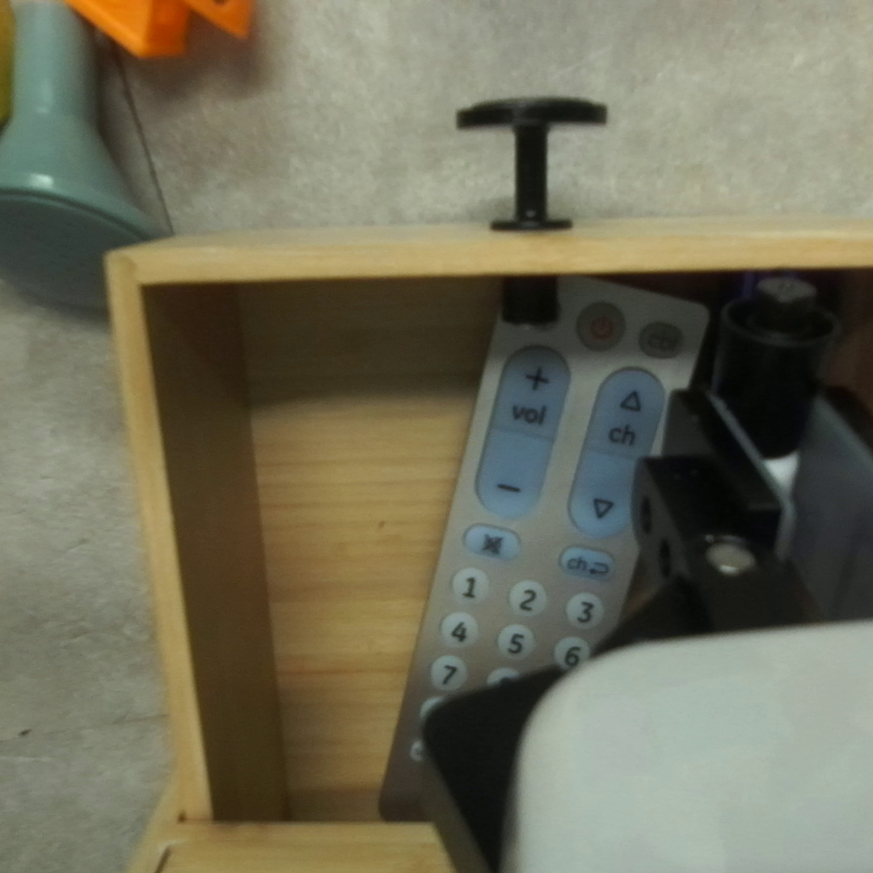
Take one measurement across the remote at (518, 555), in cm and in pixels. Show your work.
True size: about 4.8 cm
Opposite edges: (444, 536), (628, 583)
Apparent size = sqrt((628 - 444)^2 + (583 - 536)^2) = 190 px
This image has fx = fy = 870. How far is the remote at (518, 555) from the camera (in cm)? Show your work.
Distance from the camera = focal length * true size / apparent size = 870 * 4.8 / 190 = 22.0 cm
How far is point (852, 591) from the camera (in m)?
0.137
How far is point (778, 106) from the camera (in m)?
0.217
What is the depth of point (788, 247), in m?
0.155
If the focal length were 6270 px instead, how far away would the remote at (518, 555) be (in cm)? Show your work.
Distance from the camera = focal length * true size / apparent size = 6270 * 4.8 / 190 = 158.4 cm
